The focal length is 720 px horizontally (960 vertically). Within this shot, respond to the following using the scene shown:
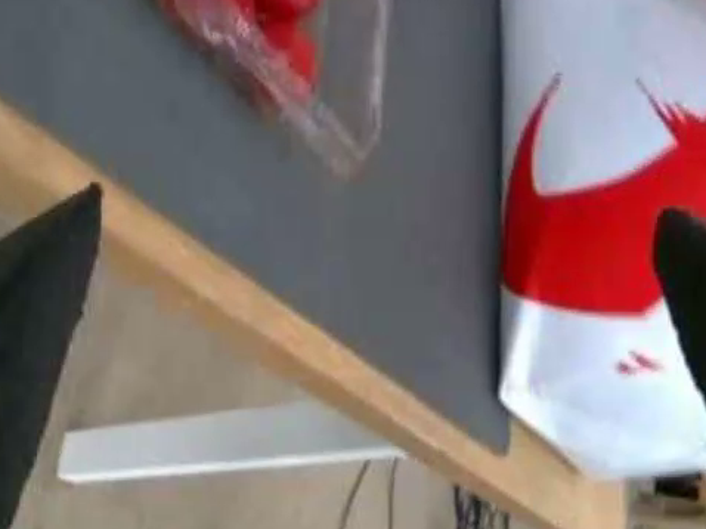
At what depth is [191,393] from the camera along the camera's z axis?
1309mm

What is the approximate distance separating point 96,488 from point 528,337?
0.93 m

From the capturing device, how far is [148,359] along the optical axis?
4.058ft

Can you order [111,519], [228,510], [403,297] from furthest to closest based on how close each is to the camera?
[228,510] → [111,519] → [403,297]

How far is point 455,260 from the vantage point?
0.38 meters

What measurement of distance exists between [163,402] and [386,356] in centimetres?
101.0

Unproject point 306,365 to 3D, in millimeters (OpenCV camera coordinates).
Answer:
(-17, 28, 264)

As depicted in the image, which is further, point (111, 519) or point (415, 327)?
point (111, 519)

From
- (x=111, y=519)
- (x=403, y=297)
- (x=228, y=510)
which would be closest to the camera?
(x=403, y=297)

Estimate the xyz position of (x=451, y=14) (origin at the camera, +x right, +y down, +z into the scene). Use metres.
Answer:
(0.055, -0.106, 0.404)

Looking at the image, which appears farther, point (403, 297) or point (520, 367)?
point (520, 367)

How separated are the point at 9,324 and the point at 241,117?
154mm

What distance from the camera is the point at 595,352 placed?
376 mm

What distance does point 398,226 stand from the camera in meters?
0.33

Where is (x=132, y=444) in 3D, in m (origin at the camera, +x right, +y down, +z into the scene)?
(-0.313, 0.190, 1.011)

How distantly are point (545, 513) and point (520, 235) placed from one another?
0.16 meters

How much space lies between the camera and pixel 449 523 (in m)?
2.22

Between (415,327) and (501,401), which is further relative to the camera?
(501,401)

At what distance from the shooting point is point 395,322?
12.59 inches

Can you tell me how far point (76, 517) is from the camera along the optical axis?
1102mm

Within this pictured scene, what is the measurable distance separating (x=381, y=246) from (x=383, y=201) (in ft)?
0.05

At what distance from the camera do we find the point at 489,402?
15.98 inches

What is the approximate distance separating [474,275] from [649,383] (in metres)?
0.10
